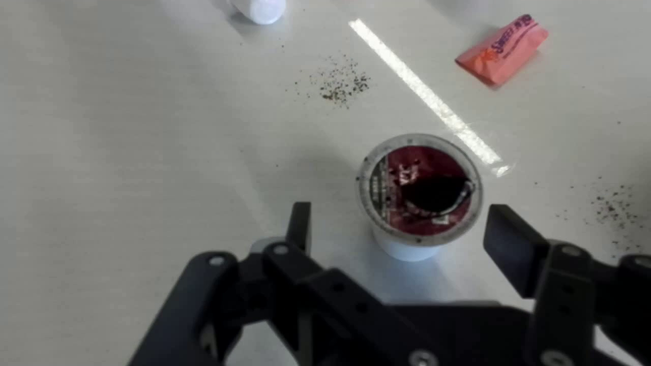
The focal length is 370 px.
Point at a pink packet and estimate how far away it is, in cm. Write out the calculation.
Position in the image: (498, 56)
Edge pixels: (475, 75), (535, 22)
Size in the image = sqrt((535 - 475)**2 + (75 - 22)**2) = 80 px
Physical size ~ 4.8 cm
Distance = focal length * physical size / size in the image = 370 * 4.8 / 80 = 22.2 cm
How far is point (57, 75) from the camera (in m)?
0.26
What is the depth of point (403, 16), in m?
0.26
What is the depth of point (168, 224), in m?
0.20
